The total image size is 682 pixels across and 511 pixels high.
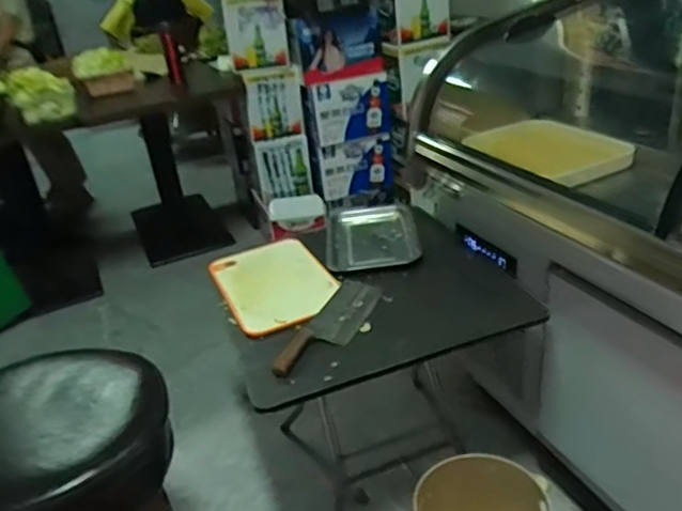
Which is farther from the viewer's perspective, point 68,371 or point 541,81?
point 541,81

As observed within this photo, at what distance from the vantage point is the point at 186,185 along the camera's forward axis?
8.647ft

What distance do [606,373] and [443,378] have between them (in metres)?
0.426

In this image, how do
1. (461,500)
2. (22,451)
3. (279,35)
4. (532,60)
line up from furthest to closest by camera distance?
(279,35)
(532,60)
(461,500)
(22,451)

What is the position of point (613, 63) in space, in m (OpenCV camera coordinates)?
(0.677, -0.477, 1.480)

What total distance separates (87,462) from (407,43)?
1.664 meters

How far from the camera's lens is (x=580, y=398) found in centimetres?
120.8

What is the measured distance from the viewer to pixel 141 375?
3.811 feet

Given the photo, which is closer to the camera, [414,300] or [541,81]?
[414,300]

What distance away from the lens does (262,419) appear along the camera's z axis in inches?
64.73

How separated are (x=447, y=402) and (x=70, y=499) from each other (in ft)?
2.962

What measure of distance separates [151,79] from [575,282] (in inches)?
65.72

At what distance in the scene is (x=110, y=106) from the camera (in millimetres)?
2172

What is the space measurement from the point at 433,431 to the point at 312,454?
0.314 meters

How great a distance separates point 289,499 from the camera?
142.6 cm

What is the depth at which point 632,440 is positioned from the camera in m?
1.160

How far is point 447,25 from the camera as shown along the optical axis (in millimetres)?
2072

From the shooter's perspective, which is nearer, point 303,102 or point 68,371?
point 68,371

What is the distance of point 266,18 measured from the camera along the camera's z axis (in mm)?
2013

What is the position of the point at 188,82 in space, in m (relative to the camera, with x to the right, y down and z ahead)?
(-0.589, -0.668, 2.302)

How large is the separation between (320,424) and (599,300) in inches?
30.58

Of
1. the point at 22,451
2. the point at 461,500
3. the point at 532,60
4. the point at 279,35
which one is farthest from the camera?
the point at 279,35

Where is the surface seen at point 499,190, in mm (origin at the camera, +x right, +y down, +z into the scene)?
(385, -157, 1442)
